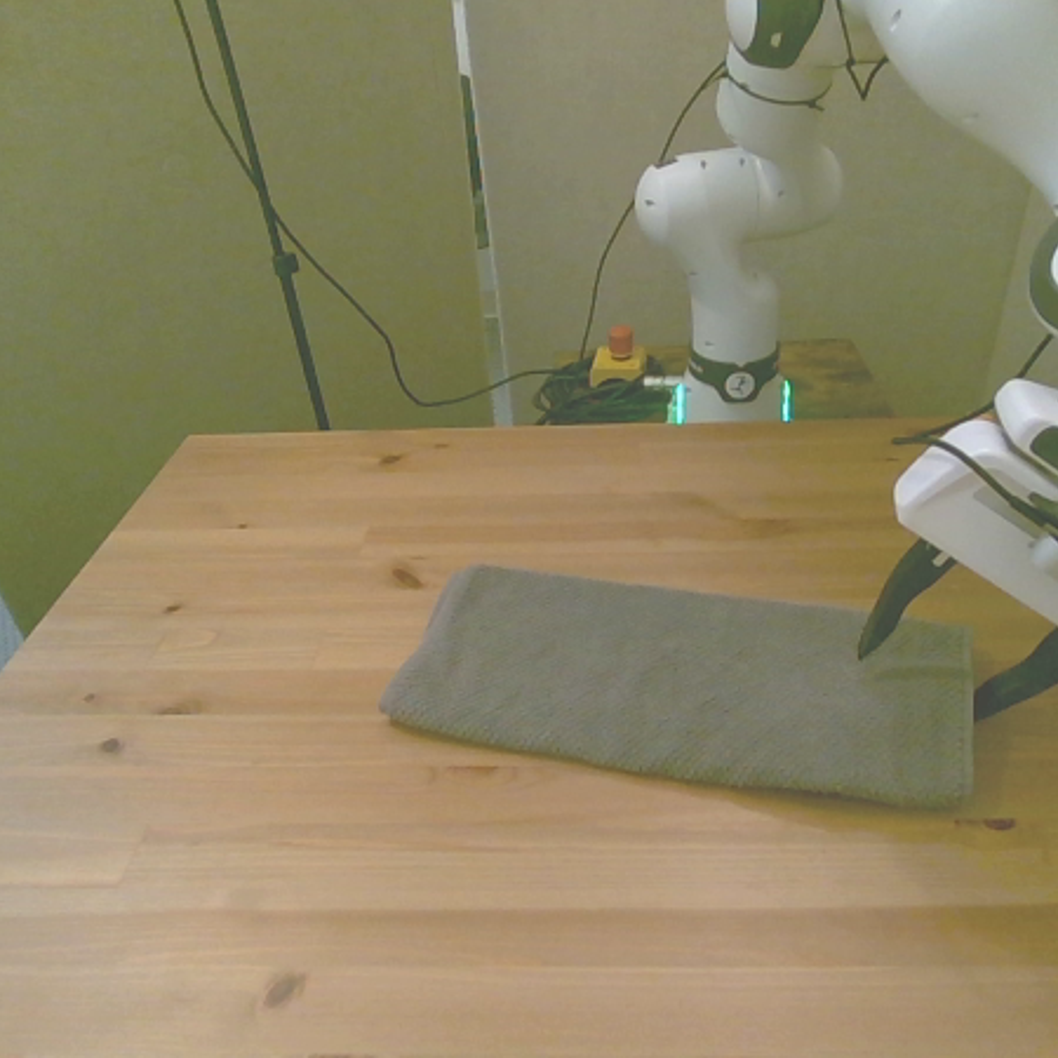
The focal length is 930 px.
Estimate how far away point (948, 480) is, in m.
0.541
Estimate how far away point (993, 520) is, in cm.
54.9
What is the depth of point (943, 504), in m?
0.551
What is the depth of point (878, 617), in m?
0.611
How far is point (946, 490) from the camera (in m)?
0.547
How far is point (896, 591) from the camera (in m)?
0.598
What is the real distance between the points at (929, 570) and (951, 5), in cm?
37.1
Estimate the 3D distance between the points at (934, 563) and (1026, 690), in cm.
11.1
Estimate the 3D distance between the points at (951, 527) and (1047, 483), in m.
0.060
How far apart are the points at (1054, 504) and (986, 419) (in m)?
0.062
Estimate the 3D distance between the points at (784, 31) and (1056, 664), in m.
0.523
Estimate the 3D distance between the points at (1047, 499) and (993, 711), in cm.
16.0
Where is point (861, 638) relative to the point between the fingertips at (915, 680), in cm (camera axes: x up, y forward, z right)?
2.9, -0.4, -3.8
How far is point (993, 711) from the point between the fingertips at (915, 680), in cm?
5.1
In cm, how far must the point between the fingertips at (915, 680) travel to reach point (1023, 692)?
6.7
